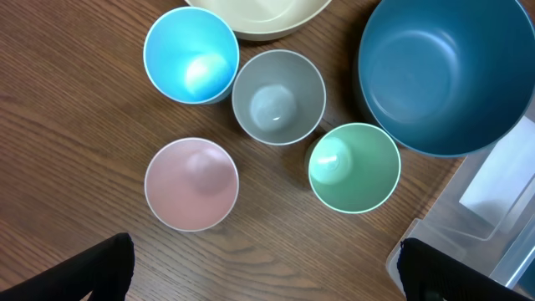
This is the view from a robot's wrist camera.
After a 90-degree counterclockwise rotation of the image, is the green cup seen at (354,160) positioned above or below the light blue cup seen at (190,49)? above
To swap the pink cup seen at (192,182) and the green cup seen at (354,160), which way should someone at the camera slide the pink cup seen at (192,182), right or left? right
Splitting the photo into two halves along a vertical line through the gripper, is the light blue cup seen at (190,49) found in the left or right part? left
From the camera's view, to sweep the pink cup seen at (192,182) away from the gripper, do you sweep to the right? no
